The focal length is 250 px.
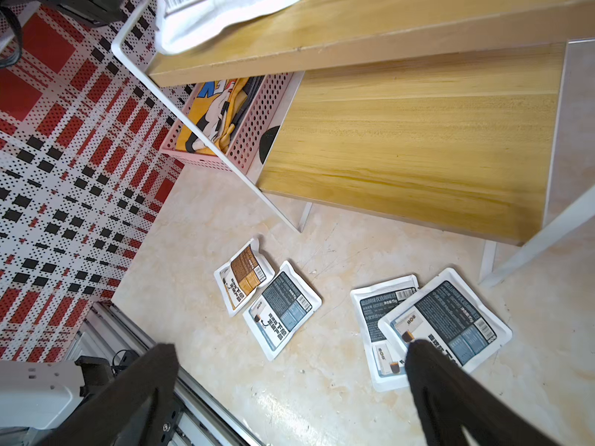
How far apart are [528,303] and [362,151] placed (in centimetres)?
26.9

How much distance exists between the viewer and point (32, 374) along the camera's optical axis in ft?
1.03

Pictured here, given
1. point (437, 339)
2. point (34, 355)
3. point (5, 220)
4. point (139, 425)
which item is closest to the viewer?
point (139, 425)

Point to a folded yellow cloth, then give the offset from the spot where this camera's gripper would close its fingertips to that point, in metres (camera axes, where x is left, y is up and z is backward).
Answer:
(207, 116), offset (0.222, 0.298, -0.514)

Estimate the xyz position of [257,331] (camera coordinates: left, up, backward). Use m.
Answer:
(0.070, -0.176, -0.436)

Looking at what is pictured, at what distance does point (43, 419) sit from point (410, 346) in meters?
0.49

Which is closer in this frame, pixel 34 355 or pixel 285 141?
pixel 285 141

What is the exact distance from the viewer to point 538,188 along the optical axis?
0.712 ft

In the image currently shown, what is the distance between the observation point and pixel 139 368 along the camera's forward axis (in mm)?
81

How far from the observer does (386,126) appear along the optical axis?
30.0 centimetres

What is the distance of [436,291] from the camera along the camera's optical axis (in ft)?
1.12

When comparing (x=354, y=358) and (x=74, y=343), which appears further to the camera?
(x=74, y=343)

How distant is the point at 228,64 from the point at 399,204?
7.75 inches

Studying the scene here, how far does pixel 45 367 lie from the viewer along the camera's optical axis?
0.33 meters

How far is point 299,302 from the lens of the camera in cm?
42.3

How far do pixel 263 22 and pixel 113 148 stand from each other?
64.3cm

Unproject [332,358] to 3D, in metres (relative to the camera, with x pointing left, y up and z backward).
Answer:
(-0.051, -0.189, -0.380)

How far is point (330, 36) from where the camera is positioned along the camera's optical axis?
0.390 ft
